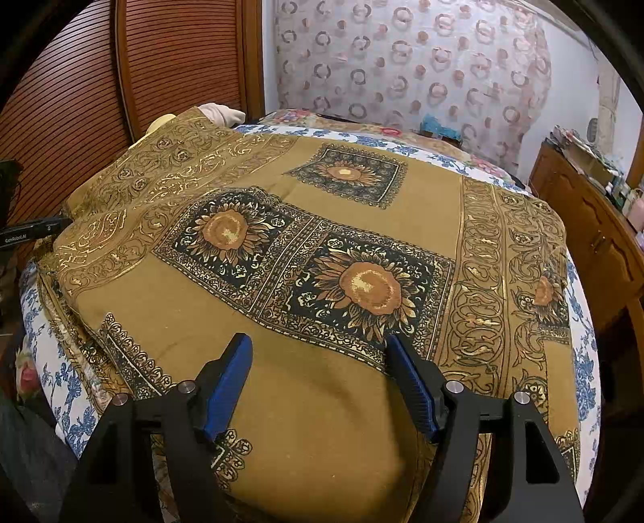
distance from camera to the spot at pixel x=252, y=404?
roughly 0.100 meters
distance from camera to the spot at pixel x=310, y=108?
roughly 1.778 meters
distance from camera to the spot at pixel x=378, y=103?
roughly 1.563 meters
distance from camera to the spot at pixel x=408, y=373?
roughly 0.087 meters
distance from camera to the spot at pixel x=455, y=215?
roughly 0.191 meters
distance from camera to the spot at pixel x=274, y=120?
roughly 1.157 meters
